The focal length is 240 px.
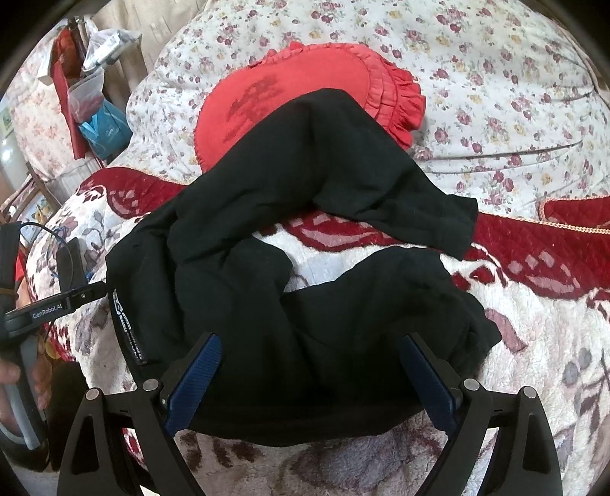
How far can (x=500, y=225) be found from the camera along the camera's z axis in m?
0.224

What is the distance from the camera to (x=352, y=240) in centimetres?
23.4

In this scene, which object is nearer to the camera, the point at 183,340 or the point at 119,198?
the point at 183,340

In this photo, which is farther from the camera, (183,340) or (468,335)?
(183,340)

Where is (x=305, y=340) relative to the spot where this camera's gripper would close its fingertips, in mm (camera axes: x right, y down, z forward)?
(-2, 11, 23)

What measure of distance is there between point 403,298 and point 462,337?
54mm

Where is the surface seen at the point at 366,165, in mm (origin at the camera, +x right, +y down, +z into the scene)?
(61, -108, 220)

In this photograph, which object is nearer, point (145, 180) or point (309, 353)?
point (309, 353)

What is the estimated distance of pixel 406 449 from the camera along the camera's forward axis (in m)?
0.111

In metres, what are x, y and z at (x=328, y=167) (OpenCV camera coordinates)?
(0.023, -0.108, 0.229)

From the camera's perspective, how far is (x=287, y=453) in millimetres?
126

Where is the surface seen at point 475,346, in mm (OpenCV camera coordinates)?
(115, 52, 124)

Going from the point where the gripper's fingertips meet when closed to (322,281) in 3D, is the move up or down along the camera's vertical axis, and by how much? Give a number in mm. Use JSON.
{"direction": "up", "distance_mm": 27}

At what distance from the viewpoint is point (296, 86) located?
26.6 centimetres

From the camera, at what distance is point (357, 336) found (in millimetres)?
152

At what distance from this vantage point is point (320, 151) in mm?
217

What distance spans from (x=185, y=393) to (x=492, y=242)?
30.4cm

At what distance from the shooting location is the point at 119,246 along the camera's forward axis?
0.263 metres

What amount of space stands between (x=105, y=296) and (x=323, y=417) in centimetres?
33.5

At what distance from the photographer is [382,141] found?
222 mm

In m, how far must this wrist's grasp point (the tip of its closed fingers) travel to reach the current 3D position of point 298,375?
0.034

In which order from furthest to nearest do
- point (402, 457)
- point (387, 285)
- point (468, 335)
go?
1. point (387, 285)
2. point (468, 335)
3. point (402, 457)

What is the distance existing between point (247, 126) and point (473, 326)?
37.0cm

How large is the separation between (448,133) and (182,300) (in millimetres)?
448

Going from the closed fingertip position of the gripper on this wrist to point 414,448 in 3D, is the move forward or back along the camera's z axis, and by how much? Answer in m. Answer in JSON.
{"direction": "back", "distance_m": 0.020}

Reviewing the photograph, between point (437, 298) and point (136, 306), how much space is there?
29.4cm

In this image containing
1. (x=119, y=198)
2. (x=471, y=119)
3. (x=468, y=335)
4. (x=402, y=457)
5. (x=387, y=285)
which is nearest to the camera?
(x=402, y=457)
